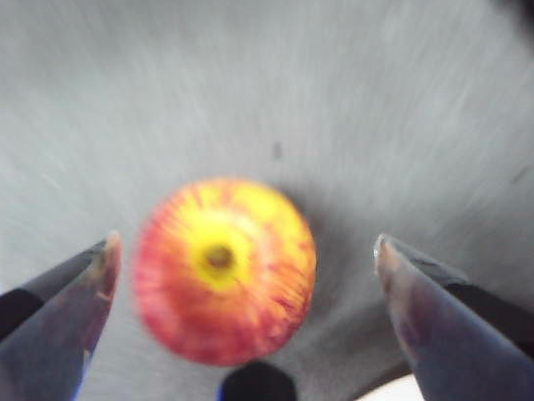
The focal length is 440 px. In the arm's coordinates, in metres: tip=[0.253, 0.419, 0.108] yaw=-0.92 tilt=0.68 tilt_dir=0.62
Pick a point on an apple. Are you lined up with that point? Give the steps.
Apple: pixel (224, 260)
Where the gripper would land, going straight down: (248, 256)
Gap right in the image ~ -0.008 m
Gap up in the image ~ -0.001 m
Image right, in the arm's axes = (cos(yaw), sin(yaw)) = (cos(-0.92), sin(-0.92)) = (0.606, -0.796)
Image up, in the arm's axes = (-sin(yaw), cos(yaw)) = (0.796, 0.606)
Move = gap right * image right + gap up * image up = -0.008 * (0.606, -0.796) + (-0.001) * (0.796, 0.606) = (-0.006, 0.006) m
Target = tip + move = (0.253, 0.419) + (-0.006, 0.006) = (0.247, 0.425) m
Distance to move = sqrt((-0.006)**2 + 0.006**2) = 0.008 m
Lined up (within 0.02 m)? 0.008 < 0.02, so yes
